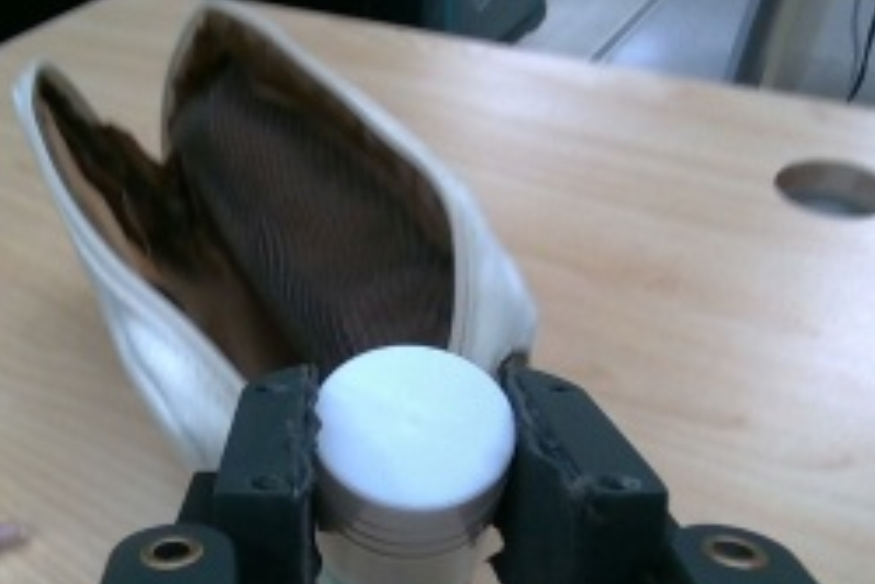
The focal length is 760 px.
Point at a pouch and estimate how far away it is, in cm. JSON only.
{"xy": [292, 246], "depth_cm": 24.0}
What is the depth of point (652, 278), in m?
0.31
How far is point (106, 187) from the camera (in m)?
0.31
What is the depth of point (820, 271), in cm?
30.7
